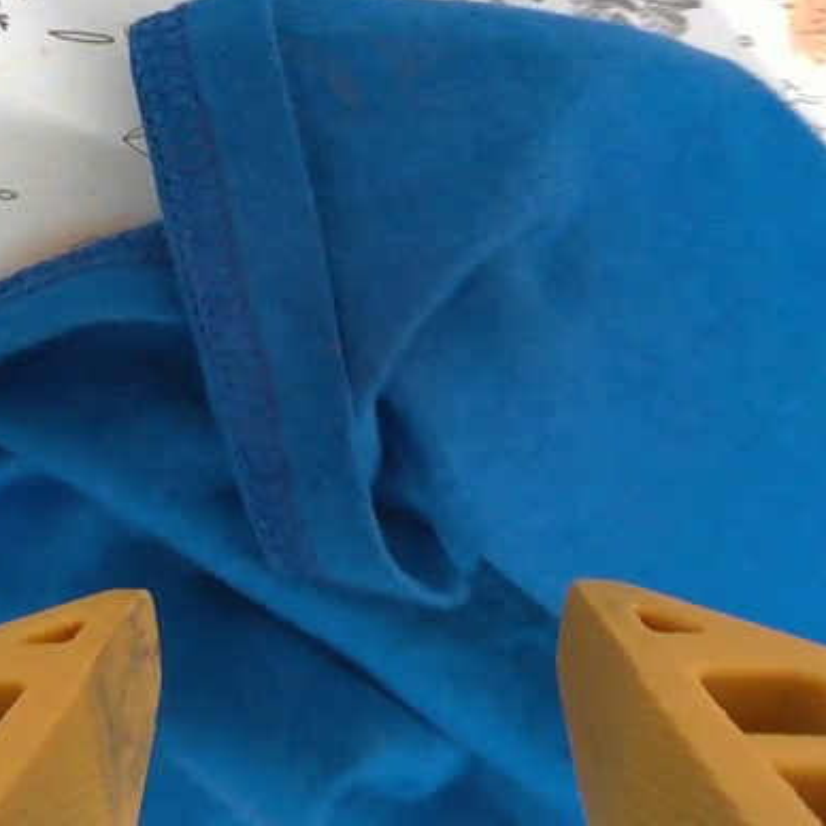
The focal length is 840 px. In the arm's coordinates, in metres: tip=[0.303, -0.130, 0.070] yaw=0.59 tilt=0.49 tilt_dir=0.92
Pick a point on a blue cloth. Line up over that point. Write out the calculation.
Blue cloth: pixel (505, 305)
Spot straight below the gripper: (276, 526)
Gap right in the image ≈ 0.035 m
Gap up in the image ≈ 0.027 m
Image right, in the arm's axes = (cos(yaw), sin(yaw)) = (cos(0.59), sin(0.59)) = (0.831, 0.556)
Image up, in the arm's axes = (-sin(yaw), cos(yaw)) = (-0.556, 0.831)
Move = gap right × image right + gap up × image up = 0.035 × (0.831, 0.556) + 0.027 × (-0.556, 0.831) = (0.014, 0.042) m
Target = tip + move = (0.303, -0.130) + (0.014, 0.042) = (0.317, -0.088) m
Distance to move = √(0.014² + 0.042²) = 0.044 m
Already lined up (within 0.02 m)? 0.044 ≥ 0.02, so no
